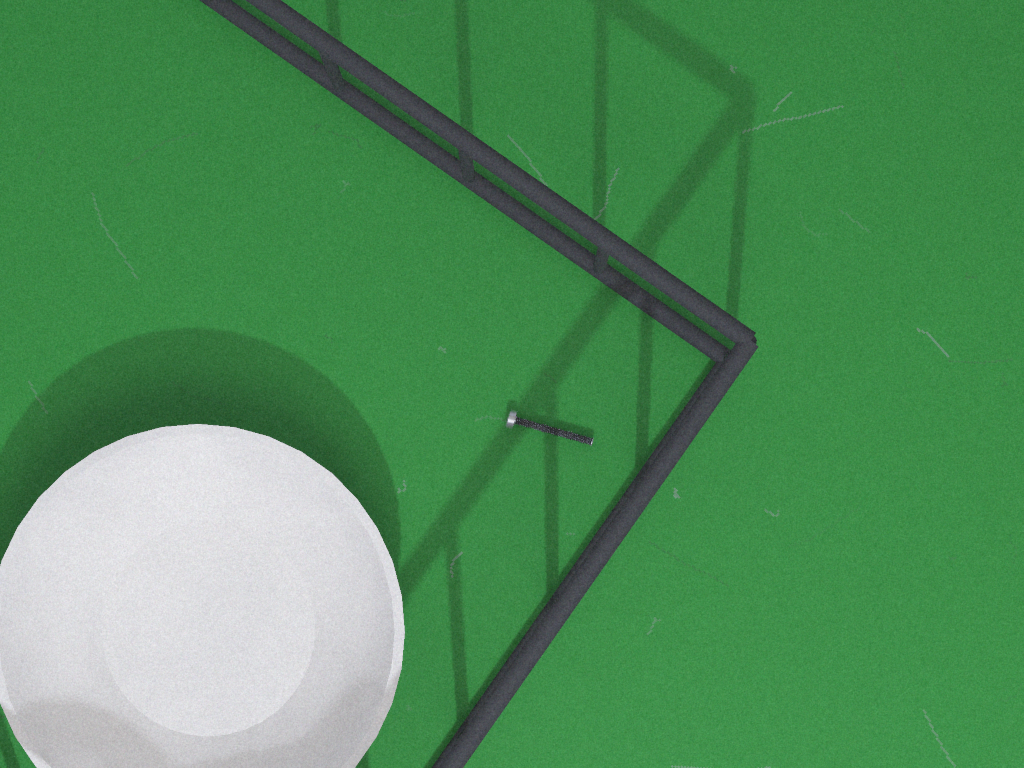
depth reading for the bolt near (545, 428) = 87.7 cm
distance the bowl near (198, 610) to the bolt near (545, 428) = 12.0 cm
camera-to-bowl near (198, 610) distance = 87.4 cm
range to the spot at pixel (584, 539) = 87.9 cm
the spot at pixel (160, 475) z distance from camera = 86.2 cm
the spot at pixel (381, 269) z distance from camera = 88.4 cm
